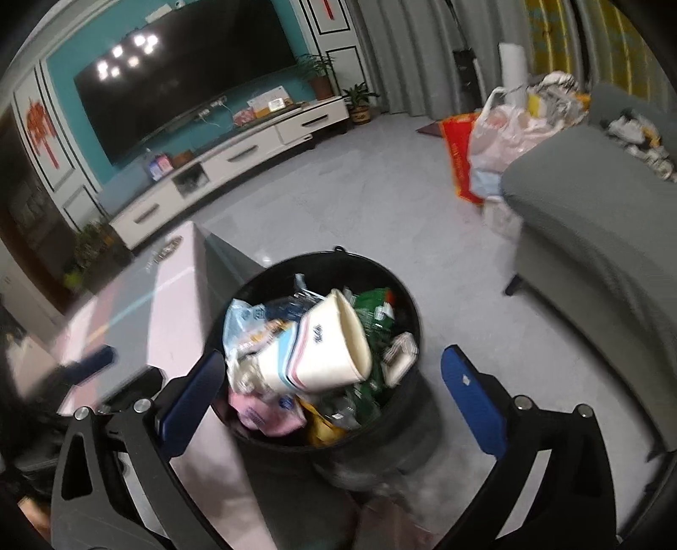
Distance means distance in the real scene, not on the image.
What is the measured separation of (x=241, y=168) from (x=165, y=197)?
23.85 inches

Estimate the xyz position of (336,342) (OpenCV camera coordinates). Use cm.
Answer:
(0.1, 4.8, 18.2)

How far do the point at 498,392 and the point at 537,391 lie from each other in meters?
0.603

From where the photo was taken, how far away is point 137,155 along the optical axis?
142.2 centimetres

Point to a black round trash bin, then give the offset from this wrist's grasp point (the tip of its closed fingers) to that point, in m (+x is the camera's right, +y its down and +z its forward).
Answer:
[403, 294], offset (0.061, -0.019, 0.104)

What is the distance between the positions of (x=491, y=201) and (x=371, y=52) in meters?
2.062

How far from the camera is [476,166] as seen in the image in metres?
0.699

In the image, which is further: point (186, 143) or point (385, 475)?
point (186, 143)

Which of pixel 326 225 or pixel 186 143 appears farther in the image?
pixel 186 143

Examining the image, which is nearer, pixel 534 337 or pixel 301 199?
pixel 534 337

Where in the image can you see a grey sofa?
[593,220]

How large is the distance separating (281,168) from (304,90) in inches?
31.31

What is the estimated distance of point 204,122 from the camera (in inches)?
61.90

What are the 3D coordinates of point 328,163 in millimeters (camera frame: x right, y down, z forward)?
(-43, -728, 1589)

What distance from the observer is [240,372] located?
0.691 feet

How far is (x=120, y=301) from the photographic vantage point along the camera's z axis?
0.407 m

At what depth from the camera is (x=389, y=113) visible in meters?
2.151

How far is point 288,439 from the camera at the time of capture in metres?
0.232

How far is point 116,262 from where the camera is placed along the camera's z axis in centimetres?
134.4
